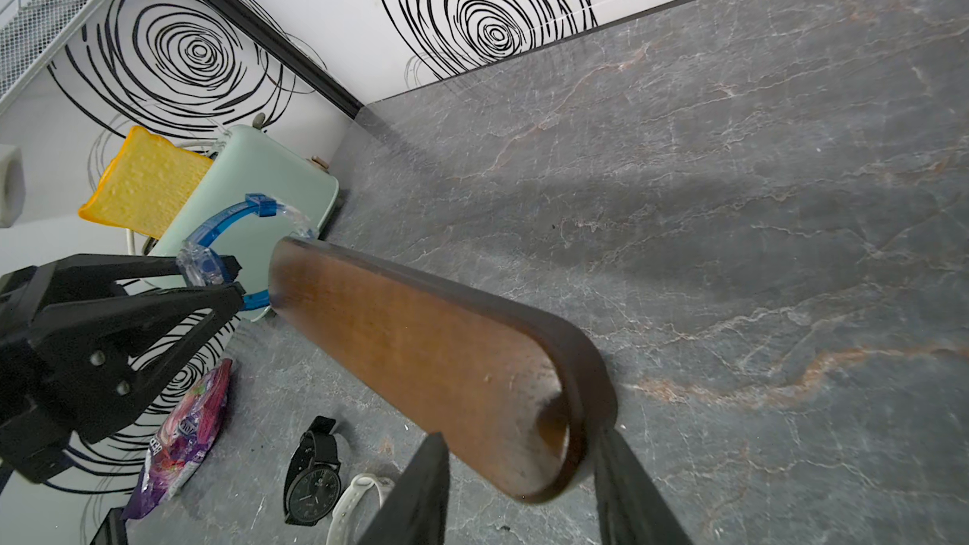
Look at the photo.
### For the purple foil packet, is its width over 2.8 cm?
yes

### hey which is further back, the black round-faced watch or the purple foil packet
the purple foil packet

### Can you measure the dark brown wooden stand at (433, 354) to the purple foil packet at (179, 434)? No need to be exact.
about 58 cm

